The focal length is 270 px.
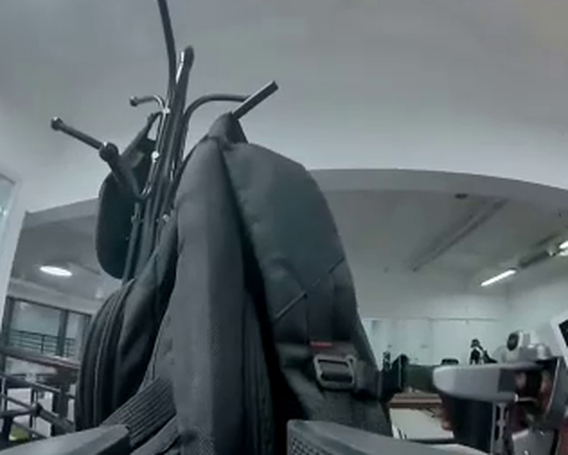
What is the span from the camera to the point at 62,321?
4.319m

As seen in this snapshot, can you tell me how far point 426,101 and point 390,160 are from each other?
0.628 meters

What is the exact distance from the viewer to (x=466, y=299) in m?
5.158

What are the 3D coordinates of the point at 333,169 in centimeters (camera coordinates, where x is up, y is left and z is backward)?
(31.4, -27.0, -154.5)

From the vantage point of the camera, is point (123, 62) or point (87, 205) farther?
point (123, 62)

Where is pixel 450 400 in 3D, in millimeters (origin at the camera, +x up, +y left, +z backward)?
(-131, -146, -189)

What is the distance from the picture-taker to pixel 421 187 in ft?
5.338

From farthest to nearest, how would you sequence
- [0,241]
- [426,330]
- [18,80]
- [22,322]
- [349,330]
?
[426,330] → [22,322] → [18,80] → [0,241] → [349,330]

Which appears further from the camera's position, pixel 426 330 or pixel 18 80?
pixel 426 330

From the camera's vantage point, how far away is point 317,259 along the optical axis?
19.0 centimetres

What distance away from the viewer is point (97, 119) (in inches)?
79.43

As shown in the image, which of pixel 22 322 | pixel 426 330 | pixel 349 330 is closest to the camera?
pixel 349 330

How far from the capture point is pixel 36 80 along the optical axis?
5.571ft

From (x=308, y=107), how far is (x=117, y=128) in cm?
145.0

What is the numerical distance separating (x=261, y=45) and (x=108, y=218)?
2326 millimetres

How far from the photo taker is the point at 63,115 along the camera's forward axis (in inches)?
79.56

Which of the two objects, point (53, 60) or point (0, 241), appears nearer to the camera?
point (0, 241)

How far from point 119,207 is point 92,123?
2.360m

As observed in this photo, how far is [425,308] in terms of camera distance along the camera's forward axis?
5.122 metres

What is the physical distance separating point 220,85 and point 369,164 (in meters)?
1.239

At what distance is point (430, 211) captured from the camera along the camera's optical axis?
405.1 centimetres

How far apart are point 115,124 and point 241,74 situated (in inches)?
41.96

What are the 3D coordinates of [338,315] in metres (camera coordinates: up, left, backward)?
(-0.057, -0.038, -0.179)
